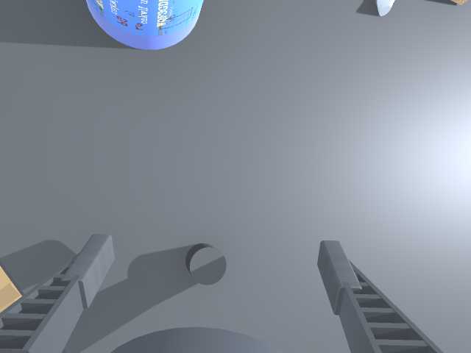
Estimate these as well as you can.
### what correction lines the end effector up with the cap? horizontal and vertical
Reply in plain English.
Needs 0.5 centimeters to the left and 0.8 centimeters down to point at the cap.

### what correction lines the end effector up with the spot at (290,305)? horizontal and vertical
Reply in plain English.
Needs 3.8 centimeters to the right and 4.5 centimeters down to point at the spot at (290,305).

### what correction lines the end effector up with the spot at (279,126)? horizontal and vertical
Reply in plain English.
Needs 3.2 centimeters to the right and 4.1 centimeters up to point at the spot at (279,126).

### what correction lines the end effector up with the spot at (202,122)? horizontal and vertical
Reply in plain English.
Needs 0.9 centimeters to the left and 4.6 centimeters up to point at the spot at (202,122).

### How deep is the spot at (202,122) relative to the fingertips, in the gripper's pointing direction? Reply in plain English.
Roughly 4.7 centimeters ahead of the tips.

### How much more must the gripper move forward for its fingers to be level with the spot at (279,126)? Reply in plain English.
Roughly 5.7 centimeters ahead of the tips.

